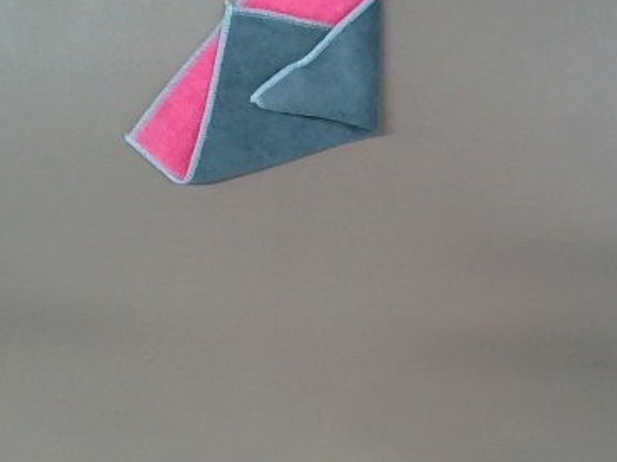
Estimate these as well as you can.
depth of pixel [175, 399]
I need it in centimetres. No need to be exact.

Pixel [175, 399] sits about 64 cm away.

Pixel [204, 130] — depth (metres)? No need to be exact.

It's about 0.58 m away.

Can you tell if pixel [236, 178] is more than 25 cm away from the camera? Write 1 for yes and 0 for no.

1

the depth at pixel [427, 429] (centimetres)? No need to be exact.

Looks like 63 cm.

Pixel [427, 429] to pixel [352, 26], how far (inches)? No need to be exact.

Straight line: 15 in.

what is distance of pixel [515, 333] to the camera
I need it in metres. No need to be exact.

Looks like 0.60 m.

